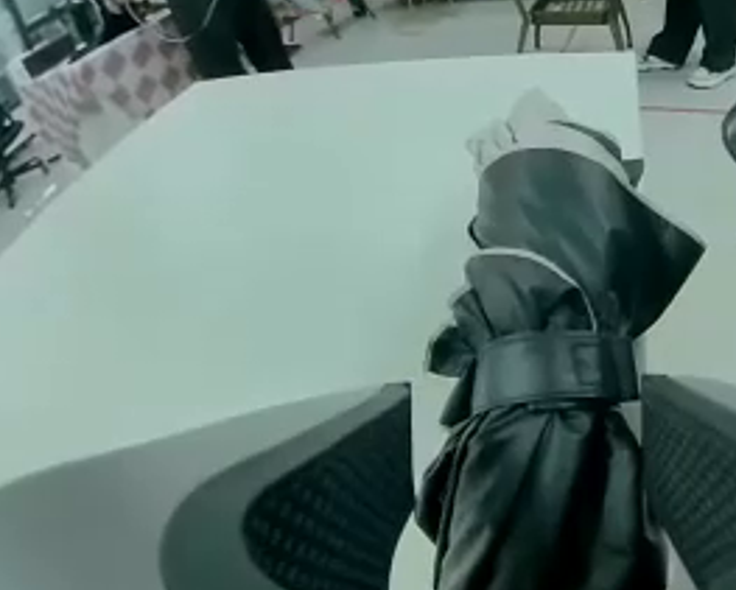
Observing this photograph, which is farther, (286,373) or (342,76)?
(342,76)

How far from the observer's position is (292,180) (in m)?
0.327

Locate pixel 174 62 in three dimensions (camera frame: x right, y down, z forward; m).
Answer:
(-0.744, -0.771, 1.407)

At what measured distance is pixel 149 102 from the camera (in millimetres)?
1387

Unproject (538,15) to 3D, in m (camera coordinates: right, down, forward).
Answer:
(0.674, -1.196, 1.437)

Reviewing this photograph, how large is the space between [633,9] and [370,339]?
10.181 feet

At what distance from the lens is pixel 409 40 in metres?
2.584

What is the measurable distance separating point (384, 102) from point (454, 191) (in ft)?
0.520

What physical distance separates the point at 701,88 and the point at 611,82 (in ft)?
5.830

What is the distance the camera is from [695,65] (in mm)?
1405

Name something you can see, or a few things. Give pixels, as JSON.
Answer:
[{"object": "folded black umbrella", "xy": [544, 362]}]

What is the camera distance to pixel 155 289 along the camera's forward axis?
0.298 meters

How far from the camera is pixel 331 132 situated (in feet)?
1.170

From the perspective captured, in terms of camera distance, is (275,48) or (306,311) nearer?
(306,311)

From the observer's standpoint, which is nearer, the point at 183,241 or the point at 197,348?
the point at 197,348

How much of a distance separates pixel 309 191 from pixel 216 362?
0.441 ft

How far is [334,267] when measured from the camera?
9.93 inches

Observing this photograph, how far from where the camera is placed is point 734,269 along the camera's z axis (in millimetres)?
891
